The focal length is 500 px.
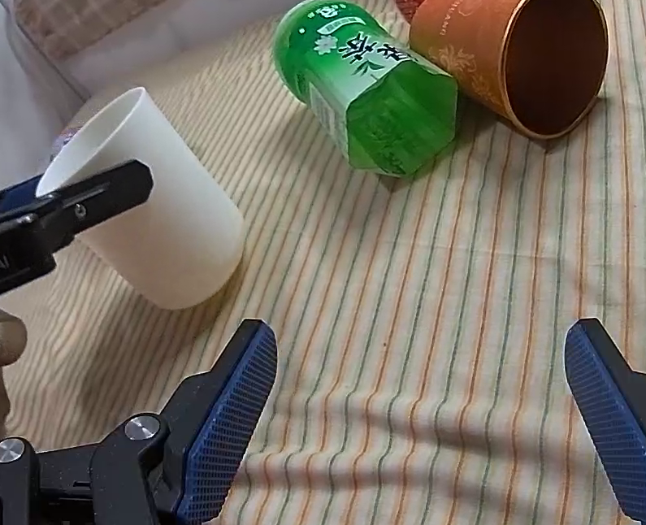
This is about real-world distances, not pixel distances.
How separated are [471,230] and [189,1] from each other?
42.6 cm

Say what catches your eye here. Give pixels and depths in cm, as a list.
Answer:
- cup (155, 208): 21.2 cm

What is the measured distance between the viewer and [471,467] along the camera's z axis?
0.156 meters

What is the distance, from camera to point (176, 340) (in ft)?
0.871

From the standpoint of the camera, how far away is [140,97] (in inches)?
8.25

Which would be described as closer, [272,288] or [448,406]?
[448,406]

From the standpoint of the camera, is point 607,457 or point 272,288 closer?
point 607,457

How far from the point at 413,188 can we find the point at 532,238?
0.225 ft

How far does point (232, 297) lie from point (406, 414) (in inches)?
4.76

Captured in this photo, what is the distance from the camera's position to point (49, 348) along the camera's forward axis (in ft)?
1.085

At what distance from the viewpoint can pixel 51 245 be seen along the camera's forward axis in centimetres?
14.9

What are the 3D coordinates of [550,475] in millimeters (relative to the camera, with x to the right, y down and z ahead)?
(70, 72, 141)

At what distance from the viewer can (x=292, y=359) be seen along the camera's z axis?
0.722ft

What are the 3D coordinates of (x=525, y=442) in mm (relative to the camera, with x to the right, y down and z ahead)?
(63, 61, 148)

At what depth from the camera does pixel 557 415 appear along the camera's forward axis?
150 mm

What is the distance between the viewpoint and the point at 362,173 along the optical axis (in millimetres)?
260

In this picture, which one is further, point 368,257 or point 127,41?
point 127,41

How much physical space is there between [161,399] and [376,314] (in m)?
0.125
